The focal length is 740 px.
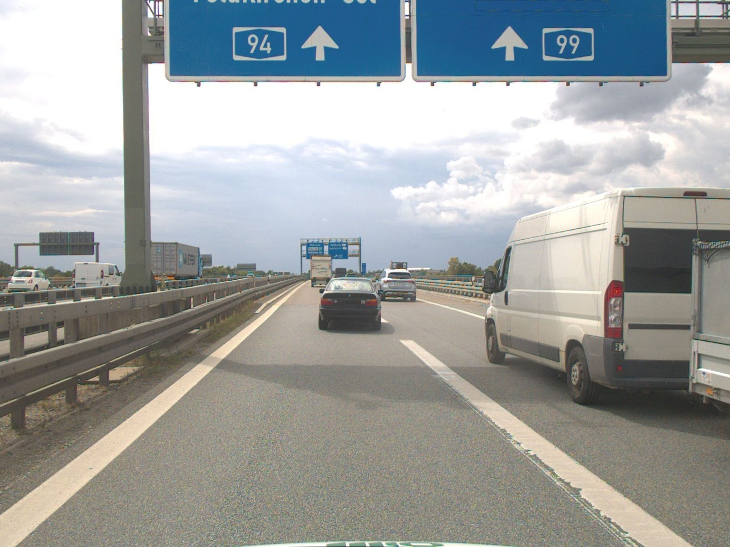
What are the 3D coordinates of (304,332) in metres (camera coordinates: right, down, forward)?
(-1.54, 1.42, 18.81)

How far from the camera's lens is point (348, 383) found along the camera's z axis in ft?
33.9

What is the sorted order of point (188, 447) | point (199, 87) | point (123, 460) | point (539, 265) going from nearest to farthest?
point (123, 460), point (188, 447), point (539, 265), point (199, 87)

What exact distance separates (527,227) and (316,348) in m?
5.47

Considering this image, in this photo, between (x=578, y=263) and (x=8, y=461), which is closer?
(x=8, y=461)

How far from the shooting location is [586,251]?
8835mm

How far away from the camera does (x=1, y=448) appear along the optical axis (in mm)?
6479

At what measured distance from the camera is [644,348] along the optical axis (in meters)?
7.38

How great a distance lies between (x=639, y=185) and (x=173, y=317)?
8.99m

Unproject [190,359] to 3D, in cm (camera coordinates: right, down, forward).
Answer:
(-306, 143, 1280)

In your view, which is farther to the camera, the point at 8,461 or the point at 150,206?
the point at 150,206

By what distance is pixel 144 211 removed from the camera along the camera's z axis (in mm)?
14812

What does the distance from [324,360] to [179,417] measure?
17.4 feet

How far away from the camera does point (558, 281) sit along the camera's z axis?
9705mm

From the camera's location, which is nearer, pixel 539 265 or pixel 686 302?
pixel 686 302

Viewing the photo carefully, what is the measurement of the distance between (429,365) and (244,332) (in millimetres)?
7307

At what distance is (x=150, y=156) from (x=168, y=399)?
7461 mm

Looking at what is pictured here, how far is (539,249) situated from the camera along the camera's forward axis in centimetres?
1063

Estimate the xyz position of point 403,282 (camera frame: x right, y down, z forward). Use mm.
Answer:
(1927, 461, 37630)

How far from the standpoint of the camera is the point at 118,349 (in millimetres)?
9198

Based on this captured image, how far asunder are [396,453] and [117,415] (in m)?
3.51

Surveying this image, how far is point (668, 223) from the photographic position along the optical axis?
24.6 feet

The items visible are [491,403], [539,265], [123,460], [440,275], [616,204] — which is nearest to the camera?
[123,460]
